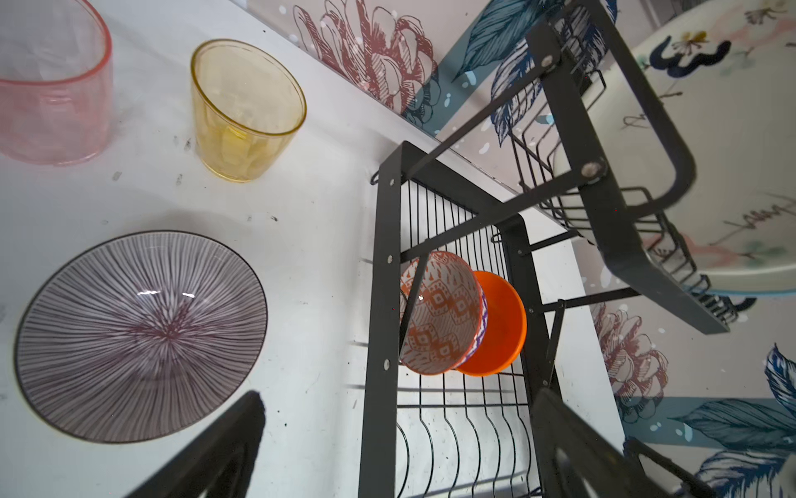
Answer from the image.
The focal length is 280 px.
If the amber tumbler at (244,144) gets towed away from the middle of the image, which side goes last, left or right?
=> Right.
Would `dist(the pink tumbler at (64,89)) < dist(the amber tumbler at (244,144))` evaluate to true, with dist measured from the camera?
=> Yes.
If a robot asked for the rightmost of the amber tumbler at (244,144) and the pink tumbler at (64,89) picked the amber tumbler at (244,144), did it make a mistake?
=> No.
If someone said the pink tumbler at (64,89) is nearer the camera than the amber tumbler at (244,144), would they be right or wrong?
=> Right.
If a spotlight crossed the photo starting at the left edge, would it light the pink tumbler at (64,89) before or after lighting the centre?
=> Before.
